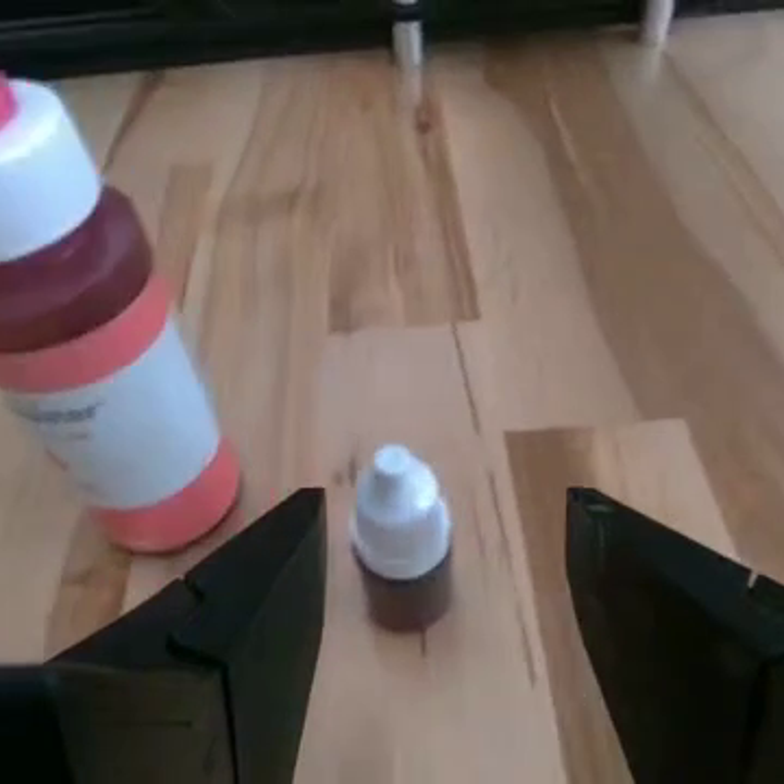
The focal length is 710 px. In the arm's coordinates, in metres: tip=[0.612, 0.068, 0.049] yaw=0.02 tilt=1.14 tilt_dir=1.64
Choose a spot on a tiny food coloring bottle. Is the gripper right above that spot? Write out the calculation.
Tiny food coloring bottle: pixel (401, 545)
Where the gripper would land: (458, 561)
Offset right in the image ≈ -0.009 m
Offset up in the image ≈ 0.000 m
Image right, in the arm's axes = (cos(yaw), sin(yaw)) = (cos(0.02), sin(0.02)) = (1.000, 0.020)
Image up, in the arm's axes = (-sin(yaw), cos(yaw)) = (-0.020, 1.000)
Move = offset right · image right + offset up · image up = -0.009 · (1.000, 0.020) + 0.000 · (-0.020, 1.000) = (-0.009, 0.000) m
Target = tip + move = (0.612, 0.068) + (-0.009, 0.000) = (0.603, 0.068) m
Distance to move = √((-0.009)² + 0.000²) = 0.009 m
Lined up (within 0.02 m)? 0.009 < 0.02, so yes
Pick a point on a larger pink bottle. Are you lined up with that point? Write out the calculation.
Larger pink bottle: pixel (49, 327)
Where the gripper would land: (458, 561)
Offset right in the image ≈ -0.058 m
Offset up in the image ≈ 0.017 m
Image right, in the arm's axes = (cos(yaw), sin(yaw)) = (cos(0.02), sin(0.02)) = (1.000, 0.020)
Image up, in the arm's axes = (-sin(yaw), cos(yaw)) = (-0.020, 1.000)
Move = offset right · image right + offset up · image up = -0.058 · (1.000, 0.020) + 0.017 · (-0.020, 1.000) = (-0.058, 0.016) m
Target = tip + move = (0.612, 0.068) + (-0.058, 0.016) = (0.554, 0.084) m
Distance to move = √((-0.058)² + 0.016²) = 0.060 m
Lined up (within 0.02 m)? 0.060 ≥ 0.02, so no
